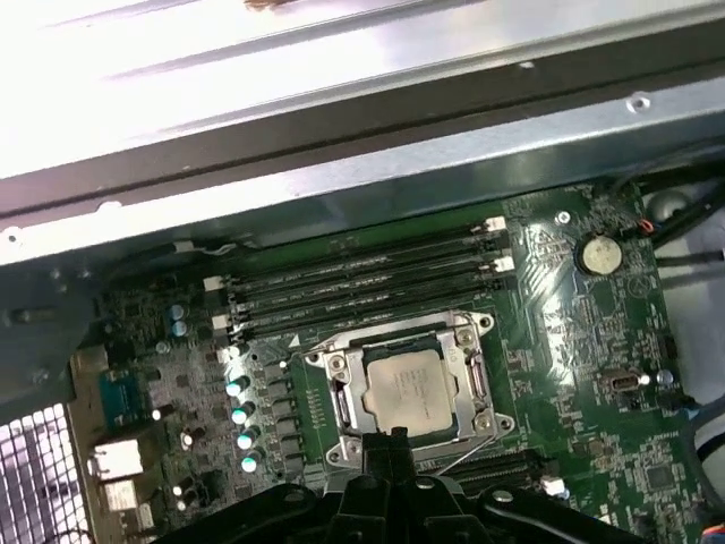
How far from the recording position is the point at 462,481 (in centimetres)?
23.7

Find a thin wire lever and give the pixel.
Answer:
(472, 449)

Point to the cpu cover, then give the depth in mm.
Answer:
(337, 391), 241 mm

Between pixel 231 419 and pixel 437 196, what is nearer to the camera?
pixel 437 196

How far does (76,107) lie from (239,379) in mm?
196

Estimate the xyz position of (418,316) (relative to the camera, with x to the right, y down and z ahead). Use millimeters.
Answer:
(31, 21, 240)

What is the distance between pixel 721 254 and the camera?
0.250 metres

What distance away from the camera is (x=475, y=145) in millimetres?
94

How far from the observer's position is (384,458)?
134mm

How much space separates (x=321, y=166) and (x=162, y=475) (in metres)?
0.225

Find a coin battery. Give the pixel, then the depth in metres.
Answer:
[599, 255], 0.233 metres

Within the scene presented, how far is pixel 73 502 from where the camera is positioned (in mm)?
220

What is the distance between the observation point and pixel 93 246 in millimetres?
99

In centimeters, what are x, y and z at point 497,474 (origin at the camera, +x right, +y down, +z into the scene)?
(7.3, 10.4, 23.6)

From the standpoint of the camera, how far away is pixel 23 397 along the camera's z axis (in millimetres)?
188

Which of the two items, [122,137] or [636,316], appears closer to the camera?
[636,316]

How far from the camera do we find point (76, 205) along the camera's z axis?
0.097 metres

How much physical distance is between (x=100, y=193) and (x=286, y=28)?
21.6 cm

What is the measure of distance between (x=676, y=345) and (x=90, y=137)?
0.367 metres

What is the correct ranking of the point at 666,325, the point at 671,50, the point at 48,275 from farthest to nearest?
1. the point at 666,325
2. the point at 48,275
3. the point at 671,50
